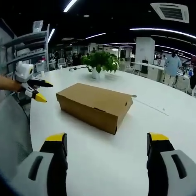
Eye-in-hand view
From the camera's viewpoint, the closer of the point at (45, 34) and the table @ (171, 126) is the table @ (171, 126).
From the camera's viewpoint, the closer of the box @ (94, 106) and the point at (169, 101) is the box @ (94, 106).
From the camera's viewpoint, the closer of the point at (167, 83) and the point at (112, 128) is the point at (112, 128).
